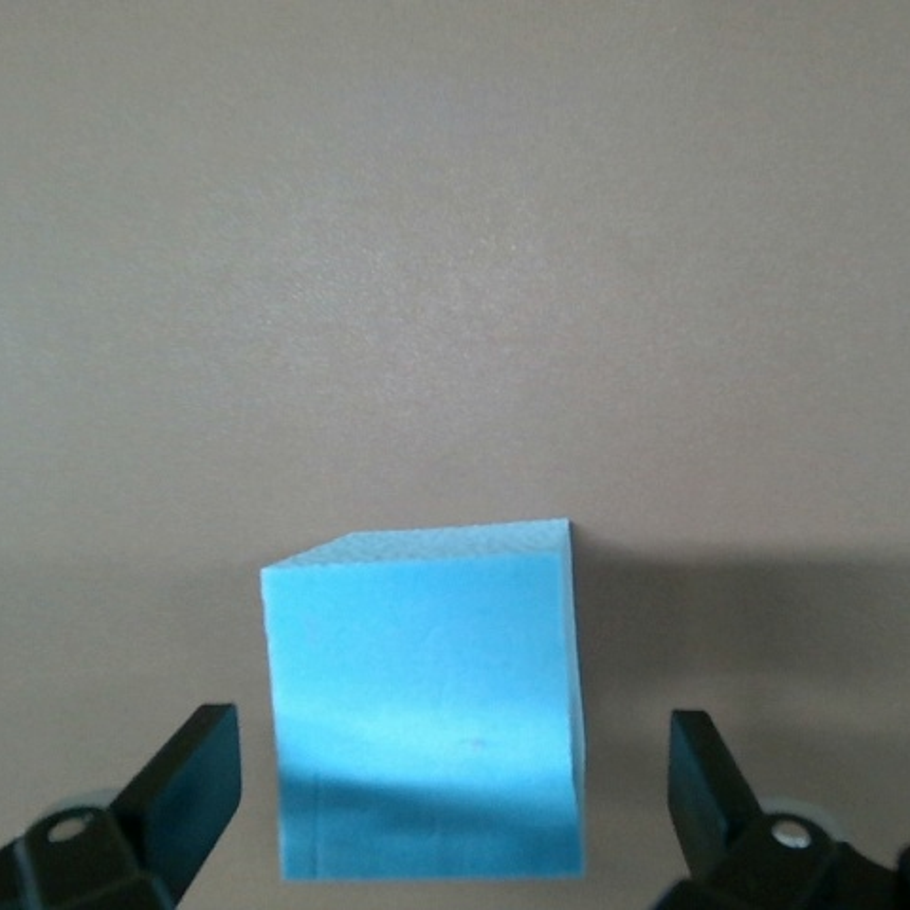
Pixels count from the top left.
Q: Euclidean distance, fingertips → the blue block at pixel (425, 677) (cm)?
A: Close to 3.6 centimeters.
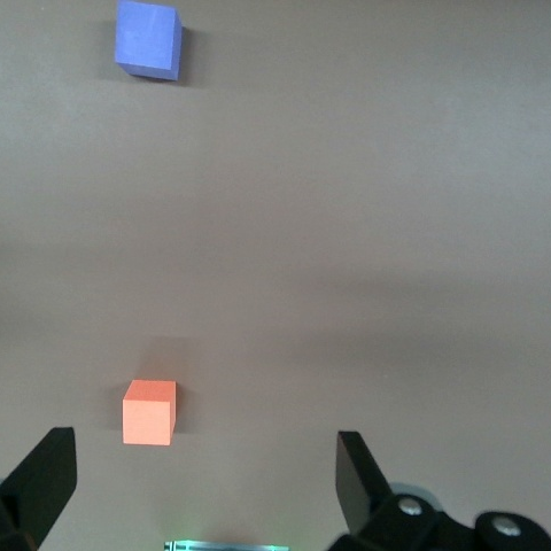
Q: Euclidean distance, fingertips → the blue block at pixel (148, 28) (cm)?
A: Close to 44.2 centimeters.
